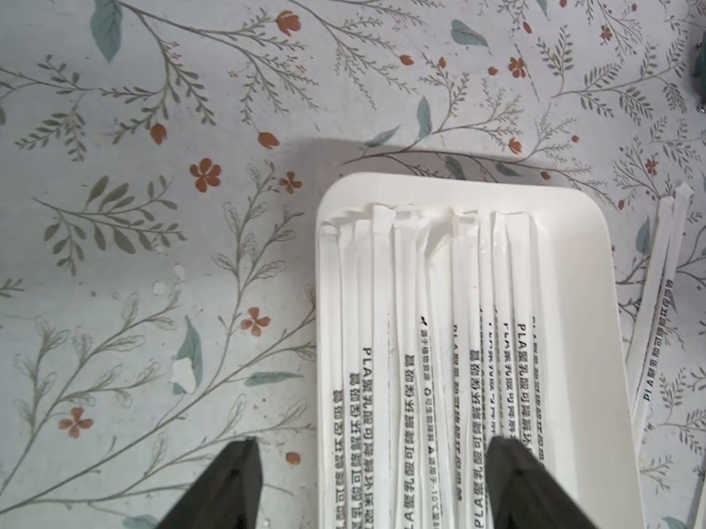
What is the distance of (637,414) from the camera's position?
10.92 inches

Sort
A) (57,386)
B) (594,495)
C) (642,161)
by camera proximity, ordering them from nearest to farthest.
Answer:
(57,386), (594,495), (642,161)

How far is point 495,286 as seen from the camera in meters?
0.250

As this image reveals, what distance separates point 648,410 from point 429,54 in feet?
0.943

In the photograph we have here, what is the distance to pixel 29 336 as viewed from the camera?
0.199 metres

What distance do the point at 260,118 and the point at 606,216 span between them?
0.851ft

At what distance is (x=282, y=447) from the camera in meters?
0.220

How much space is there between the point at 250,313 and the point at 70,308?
0.080 metres

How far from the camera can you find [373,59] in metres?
0.257

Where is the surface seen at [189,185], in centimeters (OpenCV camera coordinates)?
(-8.5, -4.0, 22.2)

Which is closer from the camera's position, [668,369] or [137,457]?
[137,457]

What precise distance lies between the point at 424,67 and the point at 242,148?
0.436 feet

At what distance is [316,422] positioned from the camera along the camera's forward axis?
0.224 m

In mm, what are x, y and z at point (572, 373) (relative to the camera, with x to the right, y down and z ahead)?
(143, 66, 258)

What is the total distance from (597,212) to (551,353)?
0.089 metres

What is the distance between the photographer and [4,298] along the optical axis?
0.650 feet

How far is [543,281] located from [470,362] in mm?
73

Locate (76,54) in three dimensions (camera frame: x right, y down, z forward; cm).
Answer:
(-14.0, -10.2, 21.5)

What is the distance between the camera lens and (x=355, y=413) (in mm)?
220

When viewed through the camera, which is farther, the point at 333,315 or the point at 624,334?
the point at 624,334

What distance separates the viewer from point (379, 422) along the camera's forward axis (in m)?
0.222

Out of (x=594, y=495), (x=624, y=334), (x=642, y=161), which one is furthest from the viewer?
(x=642, y=161)

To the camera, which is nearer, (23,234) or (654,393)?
(23,234)
